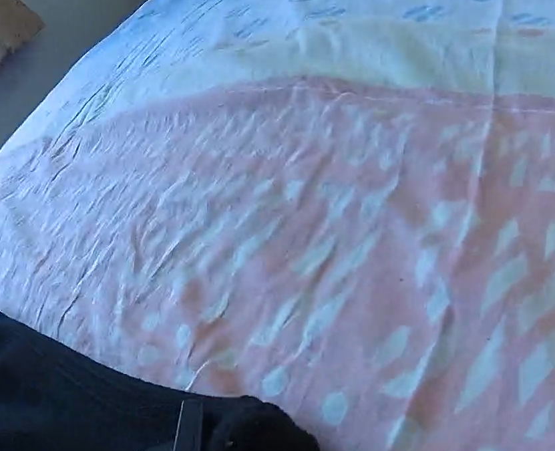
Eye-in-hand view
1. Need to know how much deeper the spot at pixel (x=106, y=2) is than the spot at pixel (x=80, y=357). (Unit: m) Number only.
1.297
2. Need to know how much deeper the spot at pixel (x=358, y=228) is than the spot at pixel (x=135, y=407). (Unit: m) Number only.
0.026
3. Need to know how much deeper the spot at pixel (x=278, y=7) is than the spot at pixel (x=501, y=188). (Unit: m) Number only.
0.192
